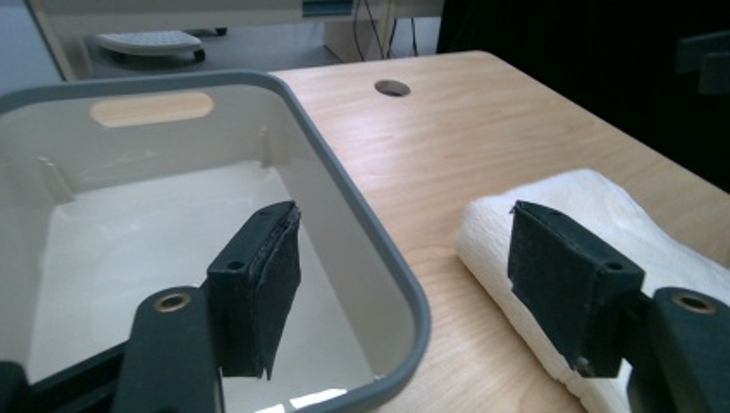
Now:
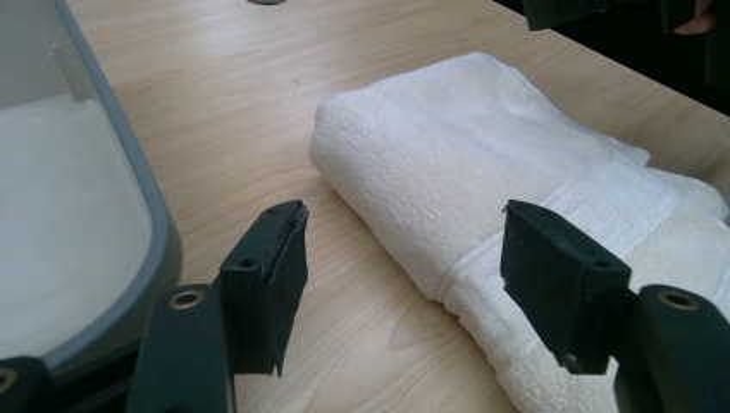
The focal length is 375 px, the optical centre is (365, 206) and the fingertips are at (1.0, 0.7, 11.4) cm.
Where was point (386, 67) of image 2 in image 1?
[498, 164]
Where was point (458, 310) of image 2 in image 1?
[582, 393]
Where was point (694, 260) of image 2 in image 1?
out of view
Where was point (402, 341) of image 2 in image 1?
[529, 410]
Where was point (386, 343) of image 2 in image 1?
[515, 409]
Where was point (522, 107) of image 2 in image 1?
[628, 223]
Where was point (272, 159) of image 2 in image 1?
[413, 235]
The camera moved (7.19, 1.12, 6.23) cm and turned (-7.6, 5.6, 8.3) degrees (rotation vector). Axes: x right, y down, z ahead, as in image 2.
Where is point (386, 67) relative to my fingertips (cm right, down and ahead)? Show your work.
In image 1: (498, 164)
Lens distortion: small
Corrected for the turn = (498, 164) rotated by (7.6, -5.6, -8.3) degrees = (450, 98)
Parallax in x = 450 − 386 = 64 px
Pixels from centre = 450 − 365 = 85 px
Depth = (focal length × move right − pixels from centre × move ahead) / parallax = (375 × 7.19 − 85 × 6.23) / 64 = (2696.25 − 529.55) / 64 = 2166.7 / 64 = 33.9 cm
Right of the camera = (x − centre x) × depth / focal length = (386 − 365) × 33.9 / 375 = 1.9 cm
Down from the camera = (y − centre y) × depth / focal length = (67 − 206) × 33.9 / 375 = -12.6 cm
From the fingertips = (right, down, depth) − fingertips = (1.9, -12.6, 33.9) − (1.0, 0.7, 11.4) = (0.9, -13.3, 22.5) cm
Between the fingers? no
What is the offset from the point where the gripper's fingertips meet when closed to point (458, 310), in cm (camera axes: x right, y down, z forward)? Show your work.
In image 1: (582, 393)
Lens distortion: small
Corrected for the turn = (582, 393) rotated by (7.6, -5.6, -8.3) degrees = (545, 300)
Parallax in x = 545 − 458 = 87 px
Pixels from centre = 545 − 365 = 180 px
Depth = (focal length × move right − pixels from centre × move ahead) / parallax = (375 × 7.19 − 180 × 6.23) / 87 = (2696.25 − 1121.4) / 87 = 1574.85 / 87 = 18.1 cm
Right of the camera = (x − centre x) × depth / focal length = (458 − 365) × 18.1 / 375 = 4.5 cm
Down from the camera = (y − centre y) × depth / focal length = (310 − 206) × 18.1 / 375 = 5.0 cm
From the fingertips = (right, down, depth) − fingertips = (4.5, 5.0, 18.1) − (1.0, 0.7, 11.4) = (3.5, 4.3, 6.7) cm
Between the fingers? no
